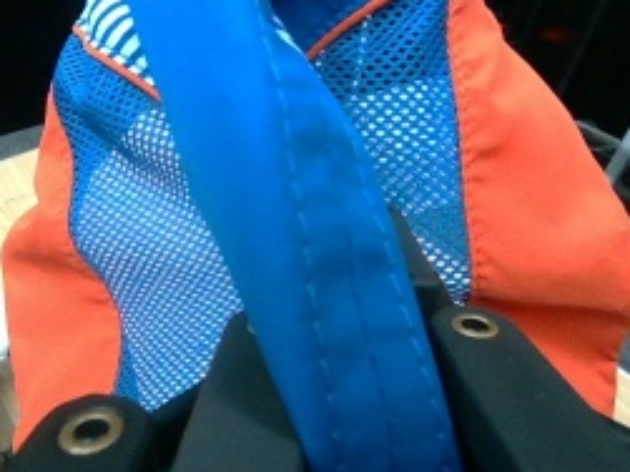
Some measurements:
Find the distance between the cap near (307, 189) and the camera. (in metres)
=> about 0.063 m
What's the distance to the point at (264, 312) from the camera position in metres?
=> about 0.063 m
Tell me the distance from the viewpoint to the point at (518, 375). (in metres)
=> about 0.066 m
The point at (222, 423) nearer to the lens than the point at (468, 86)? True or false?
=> true
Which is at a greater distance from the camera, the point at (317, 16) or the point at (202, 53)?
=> the point at (317, 16)
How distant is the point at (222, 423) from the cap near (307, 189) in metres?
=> about 0.028 m
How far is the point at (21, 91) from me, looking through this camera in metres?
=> about 1.631 m
